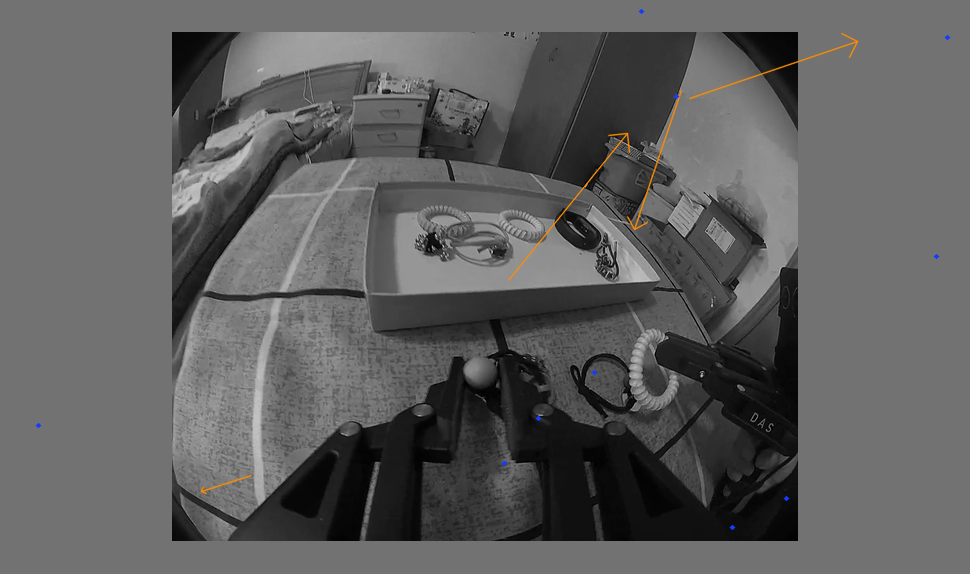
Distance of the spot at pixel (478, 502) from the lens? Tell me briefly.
Around 0.088 m.

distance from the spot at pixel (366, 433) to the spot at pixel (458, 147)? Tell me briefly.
Somewhere around 1.638 m.

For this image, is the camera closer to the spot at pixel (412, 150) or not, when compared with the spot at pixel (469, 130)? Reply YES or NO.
YES

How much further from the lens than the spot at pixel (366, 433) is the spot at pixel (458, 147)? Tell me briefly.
1.259 m.

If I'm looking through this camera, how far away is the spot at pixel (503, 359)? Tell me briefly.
0.114 m.

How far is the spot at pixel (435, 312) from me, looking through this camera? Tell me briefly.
Its depth is about 0.136 m.

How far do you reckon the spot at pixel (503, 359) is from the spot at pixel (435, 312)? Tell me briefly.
Close to 0.048 m.

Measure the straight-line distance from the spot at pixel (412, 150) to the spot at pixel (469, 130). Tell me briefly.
Best guess: 0.465 m.

